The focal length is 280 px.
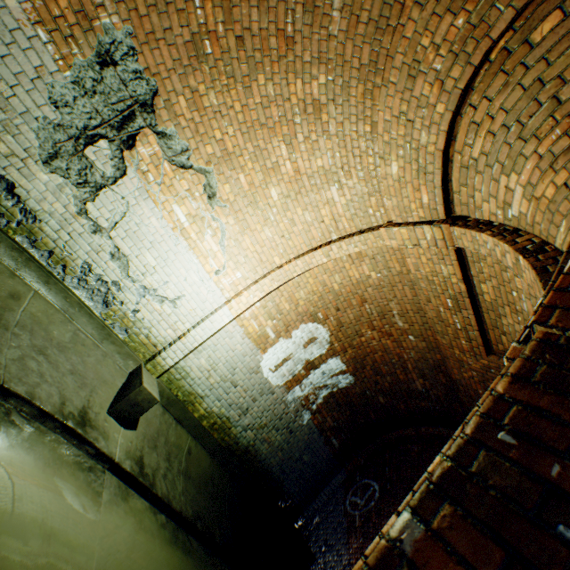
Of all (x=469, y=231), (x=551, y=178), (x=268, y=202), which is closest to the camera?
(x=551, y=178)

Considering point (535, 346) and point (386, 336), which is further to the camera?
point (386, 336)

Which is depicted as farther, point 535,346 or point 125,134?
point 125,134

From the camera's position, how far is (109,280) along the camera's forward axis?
13.5 feet

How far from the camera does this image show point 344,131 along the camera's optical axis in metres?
3.81

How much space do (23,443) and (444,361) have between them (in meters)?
6.09

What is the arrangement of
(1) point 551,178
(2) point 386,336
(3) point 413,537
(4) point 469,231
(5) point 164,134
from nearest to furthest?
1. (3) point 413,537
2. (1) point 551,178
3. (4) point 469,231
4. (5) point 164,134
5. (2) point 386,336

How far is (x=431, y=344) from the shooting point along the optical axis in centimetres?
539

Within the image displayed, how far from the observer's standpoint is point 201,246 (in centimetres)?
465

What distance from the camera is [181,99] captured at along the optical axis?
3566 mm

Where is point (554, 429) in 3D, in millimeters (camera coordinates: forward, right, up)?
(799, 755, -406)

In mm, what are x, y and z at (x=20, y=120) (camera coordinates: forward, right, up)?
(2828, -2629, 1631)

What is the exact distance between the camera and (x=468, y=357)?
4.70 metres

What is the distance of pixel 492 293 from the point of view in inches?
144

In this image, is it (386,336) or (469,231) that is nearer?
(469,231)

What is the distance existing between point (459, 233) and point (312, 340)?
3.51 metres

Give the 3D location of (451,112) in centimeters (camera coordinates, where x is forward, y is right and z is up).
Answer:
(273, 159, 165)

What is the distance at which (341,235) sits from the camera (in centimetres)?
490

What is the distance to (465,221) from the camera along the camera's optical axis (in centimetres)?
327

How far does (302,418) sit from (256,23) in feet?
21.7

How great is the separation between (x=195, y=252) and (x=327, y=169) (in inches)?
96.0

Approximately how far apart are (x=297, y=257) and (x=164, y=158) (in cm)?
255

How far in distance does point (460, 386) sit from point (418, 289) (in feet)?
7.55
